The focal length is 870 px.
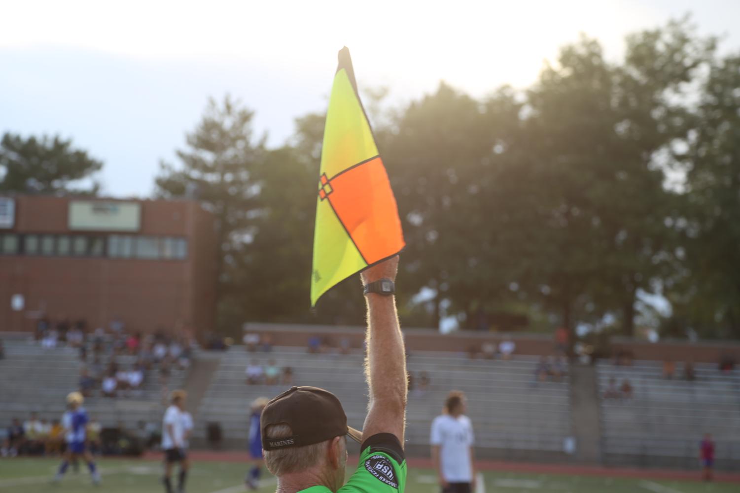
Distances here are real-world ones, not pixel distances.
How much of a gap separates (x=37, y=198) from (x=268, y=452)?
47328mm

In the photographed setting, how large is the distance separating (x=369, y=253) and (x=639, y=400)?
115 ft

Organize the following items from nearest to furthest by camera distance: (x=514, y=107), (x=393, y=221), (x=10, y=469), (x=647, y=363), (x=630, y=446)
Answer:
(x=393, y=221) → (x=10, y=469) → (x=630, y=446) → (x=647, y=363) → (x=514, y=107)

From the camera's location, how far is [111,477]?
21562mm

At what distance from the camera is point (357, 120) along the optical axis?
2.63 m

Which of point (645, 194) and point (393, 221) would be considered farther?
point (645, 194)

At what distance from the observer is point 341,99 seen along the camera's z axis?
2709mm

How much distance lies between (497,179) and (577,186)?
4.15 meters

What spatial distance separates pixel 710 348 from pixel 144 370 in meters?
26.1

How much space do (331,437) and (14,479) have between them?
67.3 ft

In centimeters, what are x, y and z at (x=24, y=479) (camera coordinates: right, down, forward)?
(-813, 550, 2038)

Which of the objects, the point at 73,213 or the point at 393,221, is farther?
the point at 73,213

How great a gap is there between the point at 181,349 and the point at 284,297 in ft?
70.2

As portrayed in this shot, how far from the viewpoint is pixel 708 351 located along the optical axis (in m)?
41.0

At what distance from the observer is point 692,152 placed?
150ft

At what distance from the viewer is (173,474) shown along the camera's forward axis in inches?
858

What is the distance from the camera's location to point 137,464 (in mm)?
26234

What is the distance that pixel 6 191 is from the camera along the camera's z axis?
69.3 m

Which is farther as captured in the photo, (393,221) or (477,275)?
(477,275)

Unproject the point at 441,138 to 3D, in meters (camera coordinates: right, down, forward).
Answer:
(3.90, -5.90, 47.28)

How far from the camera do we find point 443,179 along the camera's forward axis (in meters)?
47.5

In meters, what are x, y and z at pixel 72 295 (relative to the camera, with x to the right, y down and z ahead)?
(-15.76, 2.58, 45.81)

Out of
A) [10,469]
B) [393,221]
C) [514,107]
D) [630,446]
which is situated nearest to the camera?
[393,221]
